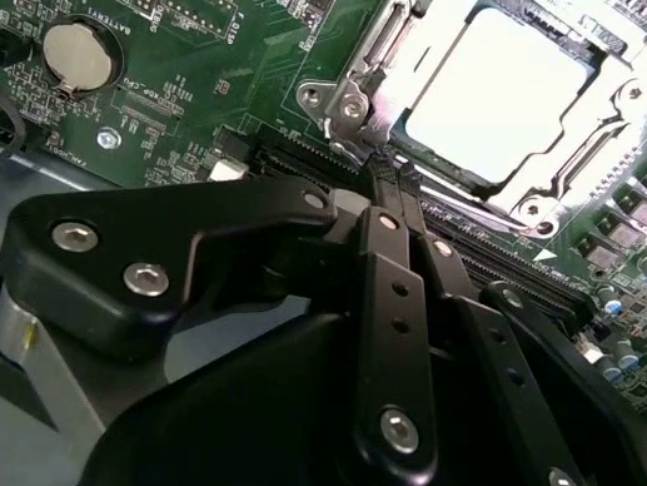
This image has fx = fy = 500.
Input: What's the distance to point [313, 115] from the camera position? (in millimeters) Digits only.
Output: 156
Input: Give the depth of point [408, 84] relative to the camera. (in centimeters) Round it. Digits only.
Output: 14
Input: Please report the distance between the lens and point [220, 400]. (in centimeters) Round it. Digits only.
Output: 7
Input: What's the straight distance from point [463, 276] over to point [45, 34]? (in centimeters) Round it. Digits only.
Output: 14
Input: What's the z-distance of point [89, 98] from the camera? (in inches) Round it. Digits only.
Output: 6
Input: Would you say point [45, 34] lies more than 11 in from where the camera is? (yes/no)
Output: no
